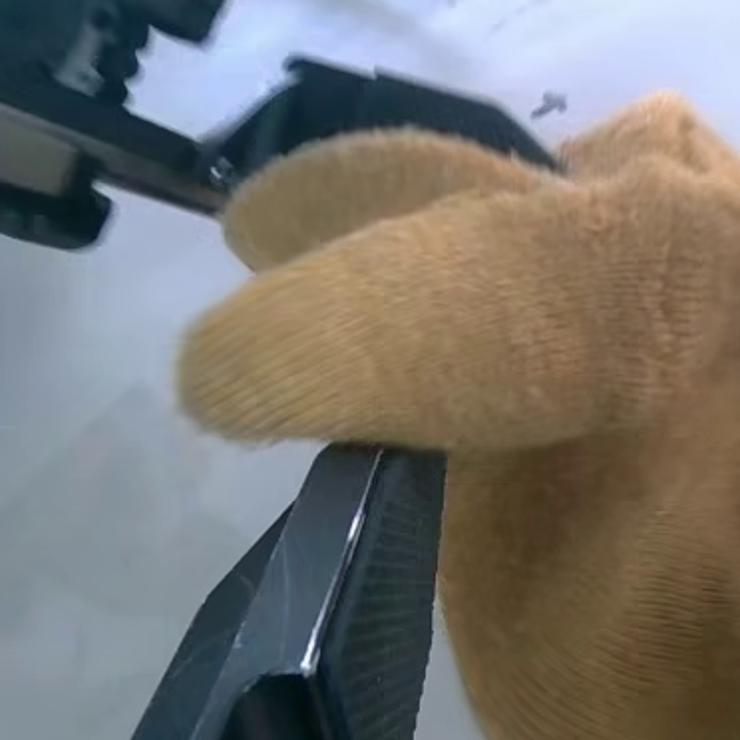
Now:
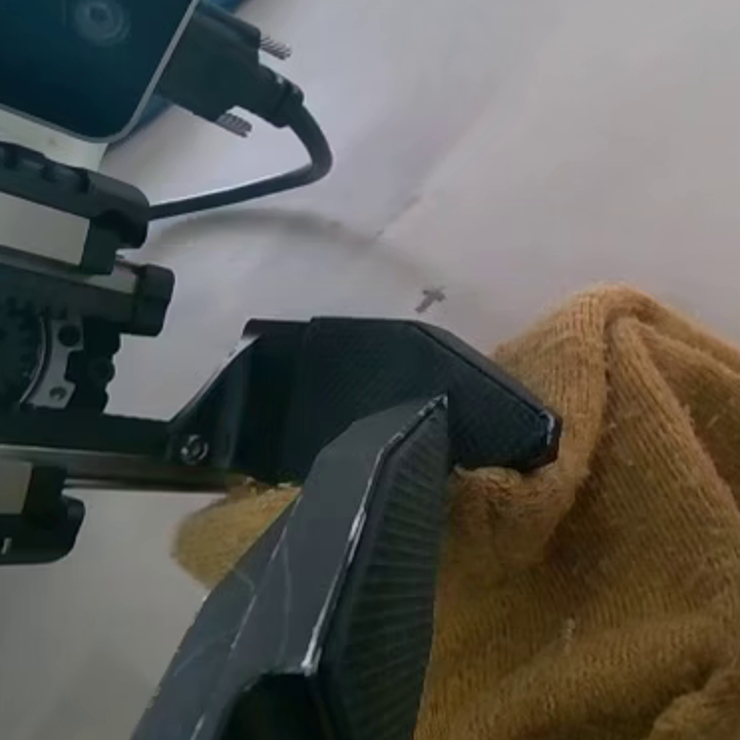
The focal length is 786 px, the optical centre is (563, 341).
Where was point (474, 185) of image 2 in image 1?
[604, 6]
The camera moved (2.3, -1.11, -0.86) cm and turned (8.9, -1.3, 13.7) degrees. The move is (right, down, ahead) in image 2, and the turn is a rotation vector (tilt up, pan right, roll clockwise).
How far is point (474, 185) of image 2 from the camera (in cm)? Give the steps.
In image 1: (604, 6)
Lens distortion: small
Corrected for the turn = (604, 6) rotated by (-8.9, 1.3, -13.7) degrees = (557, 139)
Shift in x = 557 - 474 = 83 px
Pixels from centre = 557 - 563 = -6 px
Depth = (focal length * move right - pixels from centre * move ahead) / shift = (786 * 2.3 - (-6) * (-0.86)) / 83 = (1807.8 - 5.16) / 83 = 1802.64 / 83 = 21.7 cm
